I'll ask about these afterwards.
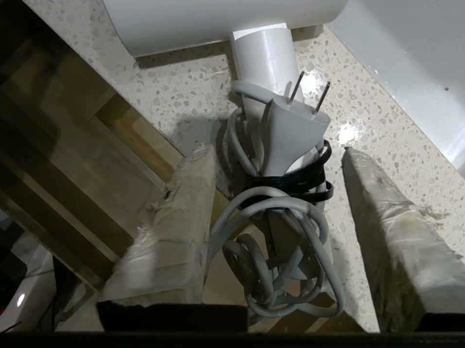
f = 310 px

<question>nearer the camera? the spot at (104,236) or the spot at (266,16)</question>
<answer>spot at (266,16)</answer>
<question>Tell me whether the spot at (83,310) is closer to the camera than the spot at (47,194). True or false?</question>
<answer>false</answer>
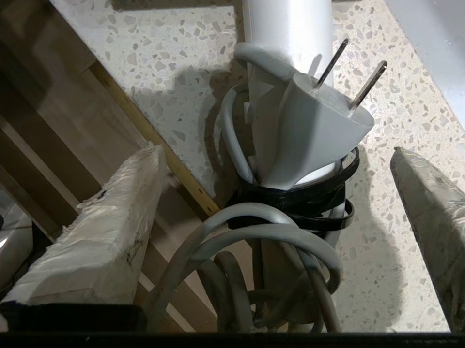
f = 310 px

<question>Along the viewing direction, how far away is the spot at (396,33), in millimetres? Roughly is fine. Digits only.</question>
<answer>152</answer>
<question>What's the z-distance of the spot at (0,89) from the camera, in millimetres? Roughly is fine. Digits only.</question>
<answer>651</answer>
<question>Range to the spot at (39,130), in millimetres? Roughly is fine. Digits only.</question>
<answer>669</answer>
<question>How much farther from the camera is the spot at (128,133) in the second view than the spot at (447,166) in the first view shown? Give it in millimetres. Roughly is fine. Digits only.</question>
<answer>503</answer>
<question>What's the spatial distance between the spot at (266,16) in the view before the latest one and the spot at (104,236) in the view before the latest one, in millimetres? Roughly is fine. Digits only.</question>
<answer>645</answer>
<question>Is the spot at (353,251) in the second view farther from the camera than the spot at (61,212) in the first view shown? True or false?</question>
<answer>false</answer>
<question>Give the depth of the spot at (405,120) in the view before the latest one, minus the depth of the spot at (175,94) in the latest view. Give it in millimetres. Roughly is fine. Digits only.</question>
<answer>57</answer>
